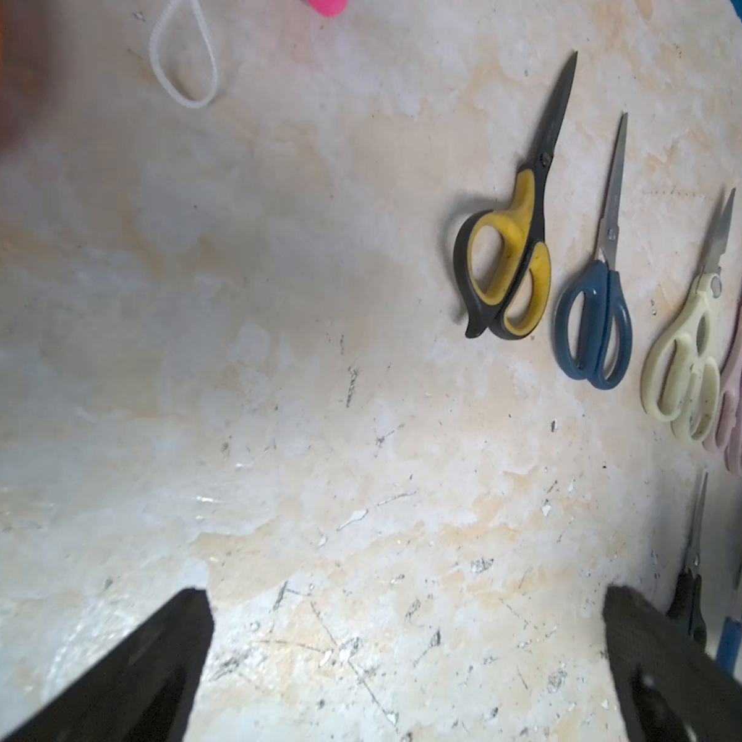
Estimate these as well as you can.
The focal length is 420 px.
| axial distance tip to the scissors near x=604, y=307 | 17.7 cm. |
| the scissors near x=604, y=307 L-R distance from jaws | Right 11.4 cm. |
